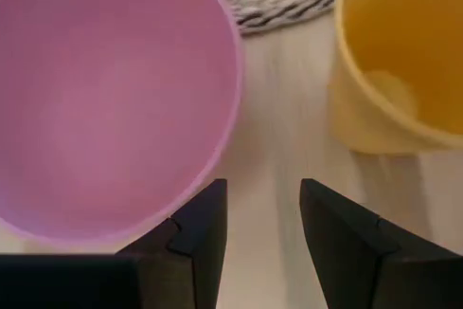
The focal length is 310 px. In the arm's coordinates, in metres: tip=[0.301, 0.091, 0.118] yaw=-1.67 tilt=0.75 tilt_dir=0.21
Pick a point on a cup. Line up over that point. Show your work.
Cup: at (435, 86)
Where the gripper would land: (293, 220)
Offset right in the image ≈ 0.087 m
Offset up in the image ≈ 0.068 m
Image right, in the arm's axes = (cos(yaw), sin(yaw)) = (cos(-1.67), sin(-1.67)) = (-0.099, -0.995)
Image up, in the arm's axes = (-sin(yaw), cos(yaw)) = (0.995, -0.099)
Move = offset right × image right + offset up × image up = 0.087 × (-0.099, -0.995) + 0.068 × (0.995, -0.099) = (0.059, -0.093) m
Goal = tip + move = (0.301, 0.091) + (0.059, -0.093) = (0.360, -0.002) m
Distance to move = √(0.059² + (-0.093)²) = 0.110 m
Already lined up (within 0.02 m)? 0.110 ≥ 0.02, so no
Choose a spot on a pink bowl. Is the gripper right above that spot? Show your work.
Pink bowl: at (94, 103)
Where the gripper would land: (293, 220)
Offset right in the image ≈ -0.122 m
Offset up in the image ≈ 0.074 m
Image right, in the arm's axes = (cos(yaw), sin(yaw)) = (cos(-1.67), sin(-1.67)) = (-0.099, -0.995)
Image up, in the arm's axes = (-sin(yaw), cos(yaw)) = (0.995, -0.099)
Move = offset right × image right + offset up × image up = -0.122 × (-0.099, -0.995) + 0.074 × (0.995, -0.099) = (0.086, 0.114) m
Goal = tip + move = (0.301, 0.091) + (0.086, 0.114) = (0.387, 0.205) m
Distance to move = √(0.086² + 0.114²) = 0.143 m
Lined up (within 0.02 m)? 0.143 ≥ 0.02, so no
